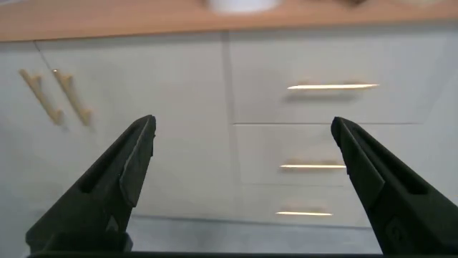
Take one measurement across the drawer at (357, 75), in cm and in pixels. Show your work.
Actual size ≈ 42.7 cm
Opposite edges: (232, 75), (450, 75)
Size in pixels = 450 − 232 = 218 px
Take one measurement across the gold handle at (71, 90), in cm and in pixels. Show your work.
Actual size ≈ 12.8 cm
Opposite edges: (62, 74), (89, 121)
Size in pixels = √((89 − 62)² + (121 − 74)²) = 54 px
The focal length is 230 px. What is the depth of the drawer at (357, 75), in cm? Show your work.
Depth = focal length × actual size / size in pixels = 230 × 42.7 / 218 = 45.1 cm
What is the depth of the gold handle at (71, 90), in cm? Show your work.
Depth = focal length × actual size / size in pixels = 230 × 12.8 / 54 = 54.5 cm
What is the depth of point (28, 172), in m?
0.789
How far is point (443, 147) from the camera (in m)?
0.562
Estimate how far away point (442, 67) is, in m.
0.444
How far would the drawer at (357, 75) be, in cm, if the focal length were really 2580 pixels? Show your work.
Depth = focal length × actual size / size in pixels = 2580 × 42.7 / 218 = 505.3 cm
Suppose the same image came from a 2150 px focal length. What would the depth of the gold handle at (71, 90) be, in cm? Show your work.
Depth = focal length × actual size / size in pixels = 2150 × 12.8 / 54 = 509.6 cm
